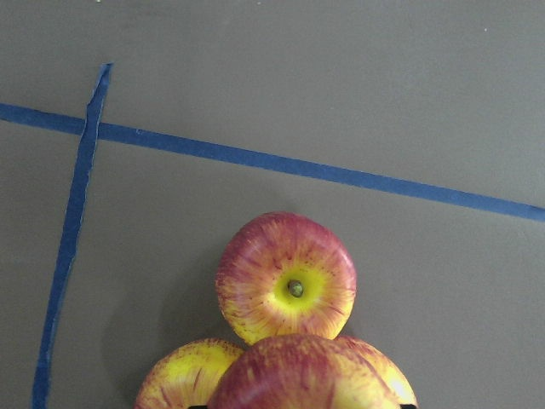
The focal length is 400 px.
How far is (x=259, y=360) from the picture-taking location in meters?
0.148

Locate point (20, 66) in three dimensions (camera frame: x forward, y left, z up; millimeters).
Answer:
(226, 145, 80)

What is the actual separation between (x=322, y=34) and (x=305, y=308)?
0.169 m

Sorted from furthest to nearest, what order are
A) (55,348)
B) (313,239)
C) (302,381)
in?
(55,348), (313,239), (302,381)

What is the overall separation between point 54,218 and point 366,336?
0.651ft

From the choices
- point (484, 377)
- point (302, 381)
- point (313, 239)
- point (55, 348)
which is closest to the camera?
point (302, 381)

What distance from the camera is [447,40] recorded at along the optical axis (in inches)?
10.20

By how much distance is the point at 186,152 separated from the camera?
0.234 meters

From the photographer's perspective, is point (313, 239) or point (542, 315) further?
point (542, 315)

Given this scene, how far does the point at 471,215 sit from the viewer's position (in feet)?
0.845

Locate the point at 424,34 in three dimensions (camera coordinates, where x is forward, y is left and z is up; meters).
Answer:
(0.257, -0.099, 0.112)

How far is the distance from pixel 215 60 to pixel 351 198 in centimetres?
11.8

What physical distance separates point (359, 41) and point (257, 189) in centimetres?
11.5

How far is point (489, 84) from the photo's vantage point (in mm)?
262

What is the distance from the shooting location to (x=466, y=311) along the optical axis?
255 mm

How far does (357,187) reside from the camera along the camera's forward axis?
0.248 m

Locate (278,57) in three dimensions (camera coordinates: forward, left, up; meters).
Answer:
(0.244, -0.004, 0.092)

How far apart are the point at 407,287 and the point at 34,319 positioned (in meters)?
0.222

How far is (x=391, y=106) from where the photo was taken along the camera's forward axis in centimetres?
25.2

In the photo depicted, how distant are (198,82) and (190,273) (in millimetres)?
114

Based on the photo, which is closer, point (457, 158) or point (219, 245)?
point (219, 245)

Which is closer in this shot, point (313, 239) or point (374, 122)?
point (313, 239)

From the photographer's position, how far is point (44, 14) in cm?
22.9
